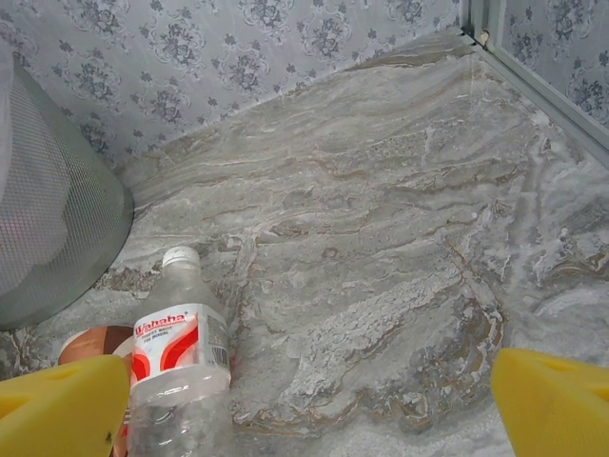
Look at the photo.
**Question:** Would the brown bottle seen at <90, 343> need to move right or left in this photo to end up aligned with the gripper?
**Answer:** right

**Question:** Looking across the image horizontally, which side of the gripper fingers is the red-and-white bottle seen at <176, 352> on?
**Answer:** left

